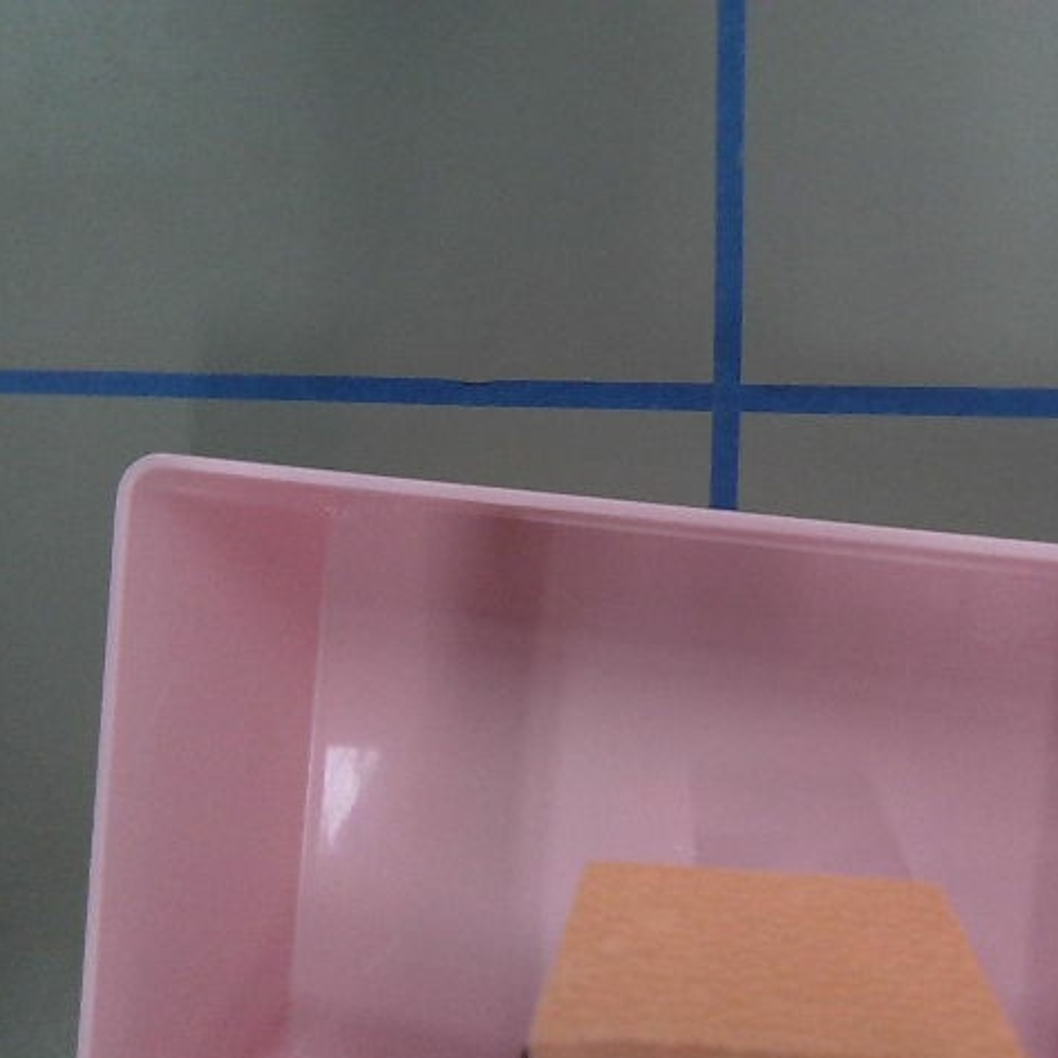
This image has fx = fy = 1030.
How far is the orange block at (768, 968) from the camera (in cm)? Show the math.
Physical size ≈ 6.1 cm
Endpoints: (555, 968), (978, 968)
Apparent size = 978 - 555 = 423 px
Depth = focal length × physical size / apparent size = 1030 × 6.1 / 423 = 14.9 cm
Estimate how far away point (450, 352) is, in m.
0.386
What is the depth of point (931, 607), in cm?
34.9
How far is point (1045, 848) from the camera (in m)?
0.343
